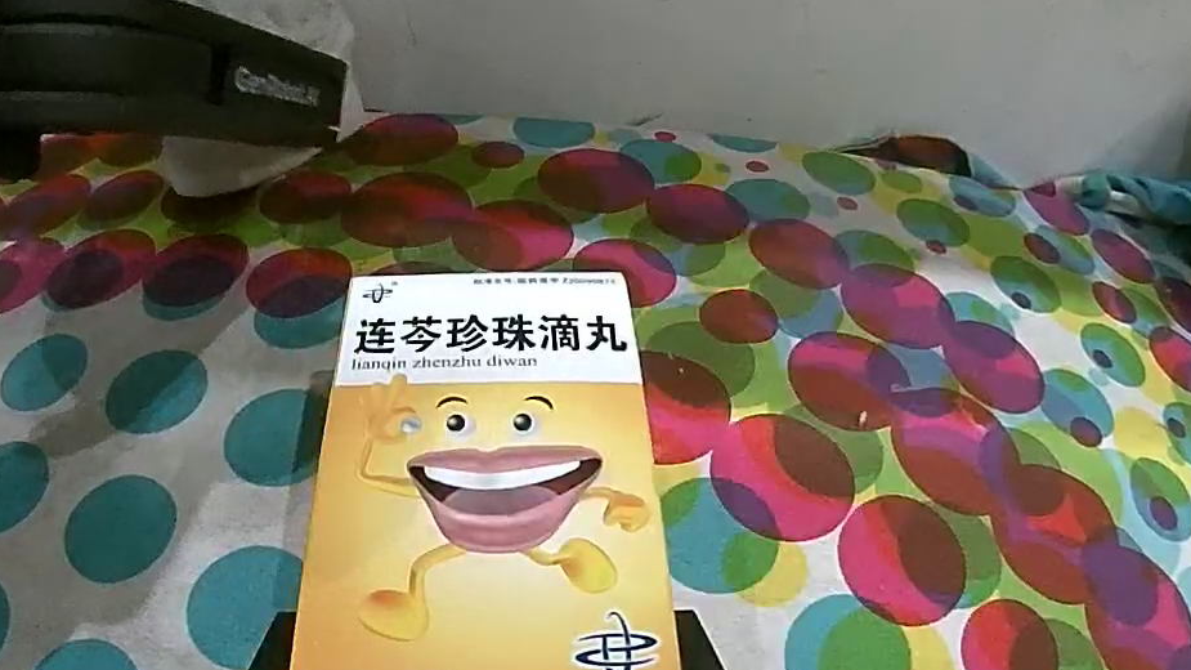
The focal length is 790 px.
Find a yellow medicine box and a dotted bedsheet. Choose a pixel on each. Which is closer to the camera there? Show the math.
Yellow medicine box: at (483, 634), depth: about 10.0 cm
Dotted bedsheet: at (990, 500), depth: about 14.2 cm
Compare the depths: 10.0 < 14.2
Closer: yellow medicine box
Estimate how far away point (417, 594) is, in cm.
10.4
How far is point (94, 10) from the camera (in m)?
0.080
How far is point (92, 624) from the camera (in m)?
0.130
